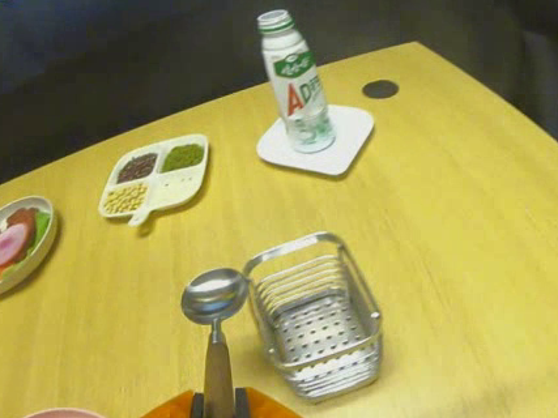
Input: Depth of the tabletop located at <525, 261> from the viewer?
Output: approx. 32.0 cm
Input: Work out how far the spot at <279, 338> is from the camera's viewpoint.
Output: approx. 30.7 cm
Input: Determine whether the spot at <391, 72> is positioned farther from the camera than the spot at <529, 224>. (yes/no)
Output: yes
Input: Give me the depth of the spot at <58, 225>.
Output: approx. 55.8 cm
Input: How far off is the spot at <426, 217> from whoever took this picture?
Output: approx. 39.1 cm
Input: How far does the spot at <67, 414> lie from the point of view of this shot?
Output: approx. 28.3 cm
Input: Tell me how far into the scene the spot at <13, 273> sits, measured from the camera.
Output: approx. 45.3 cm
